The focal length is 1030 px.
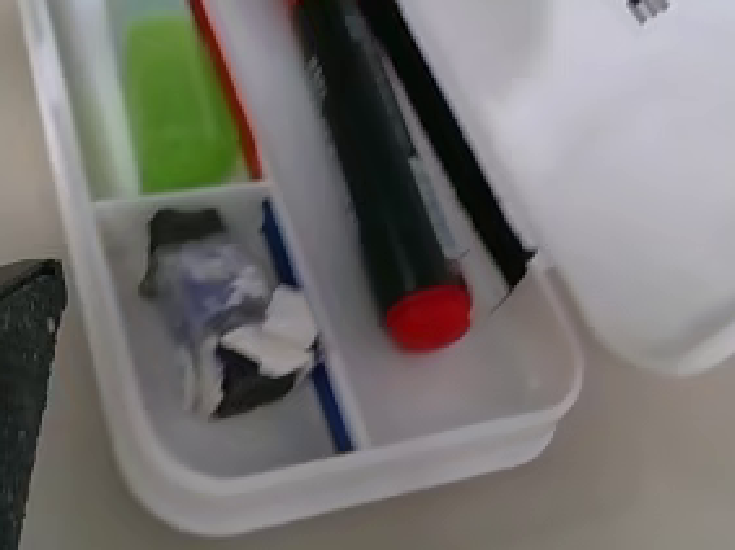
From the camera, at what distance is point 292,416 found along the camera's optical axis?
0.617ft

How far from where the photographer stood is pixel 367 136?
20.4 centimetres

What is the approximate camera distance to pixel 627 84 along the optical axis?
198 millimetres

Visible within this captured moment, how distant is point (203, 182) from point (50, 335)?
0.327 feet

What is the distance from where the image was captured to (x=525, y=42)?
0.214 meters

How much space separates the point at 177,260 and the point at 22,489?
9.8cm

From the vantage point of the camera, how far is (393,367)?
199 millimetres

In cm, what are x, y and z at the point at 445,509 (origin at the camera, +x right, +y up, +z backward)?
(1.4, -4.2, -18.8)

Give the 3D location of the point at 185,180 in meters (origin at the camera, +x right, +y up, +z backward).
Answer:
(-0.036, 0.019, -0.198)

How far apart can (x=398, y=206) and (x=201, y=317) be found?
4.4 cm

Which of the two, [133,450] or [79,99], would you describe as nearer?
[133,450]

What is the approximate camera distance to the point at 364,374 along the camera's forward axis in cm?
19.7

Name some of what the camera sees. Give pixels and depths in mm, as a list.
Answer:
- red marker (370, 136): 204 mm
- white pencil case (167, 476): 159 mm

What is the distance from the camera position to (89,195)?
186mm

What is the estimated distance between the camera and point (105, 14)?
0.224 metres

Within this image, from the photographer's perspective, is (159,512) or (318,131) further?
(318,131)

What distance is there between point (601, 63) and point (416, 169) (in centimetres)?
4.2

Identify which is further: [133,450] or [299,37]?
[299,37]
